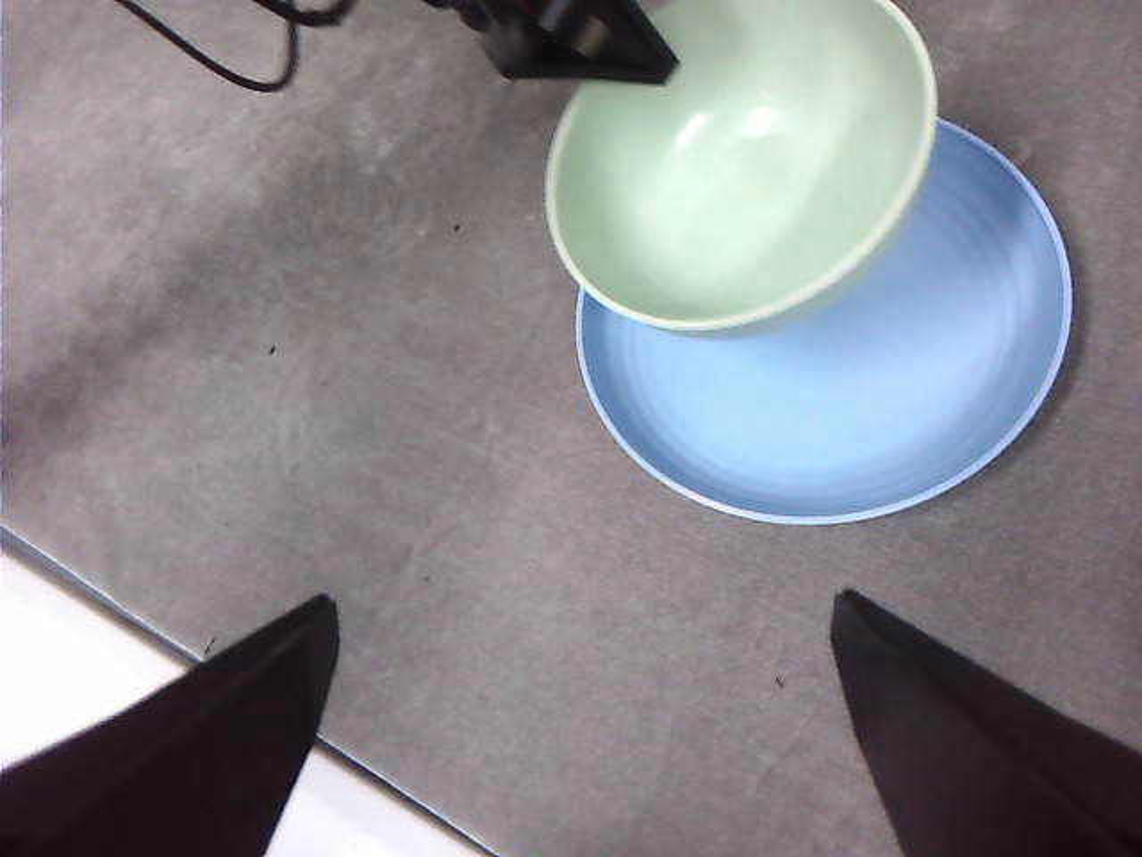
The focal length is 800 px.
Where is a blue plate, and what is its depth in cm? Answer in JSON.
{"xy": [850, 411], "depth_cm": 33.8}
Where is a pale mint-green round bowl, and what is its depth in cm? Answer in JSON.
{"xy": [719, 197], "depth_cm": 33.9}
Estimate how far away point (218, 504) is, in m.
0.42
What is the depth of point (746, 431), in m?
0.35
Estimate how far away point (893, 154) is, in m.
0.29
